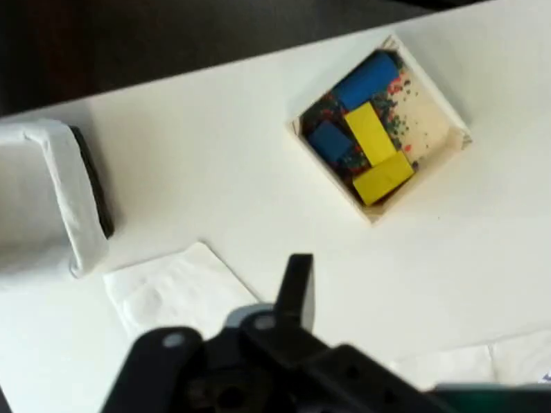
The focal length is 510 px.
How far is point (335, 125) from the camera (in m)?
0.517
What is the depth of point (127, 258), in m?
0.555
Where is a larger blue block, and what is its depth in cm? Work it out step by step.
Position in the image: (369, 79)
Endpoints: (341, 101), (393, 61)
Apparent size = √((393 - 341)² + (101 - 61)²) = 66 px
Actual size ≈ 6.2 cm
Distance = focal length × actual size / apparent size = 510 × 6.2 / 66 = 47.9 cm
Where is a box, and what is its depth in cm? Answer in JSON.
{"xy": [427, 131], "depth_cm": 52.3}
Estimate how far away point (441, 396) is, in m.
0.092
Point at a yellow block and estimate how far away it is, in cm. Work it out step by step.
Position in the image: (363, 119)
Endpoints: (356, 109), (385, 159)
Apparent size = √((385 - 356)² + (159 - 109)²) = 58 px
Actual size ≈ 5.7 cm
Distance = focal length × actual size / apparent size = 510 × 5.7 / 58 = 50.1 cm
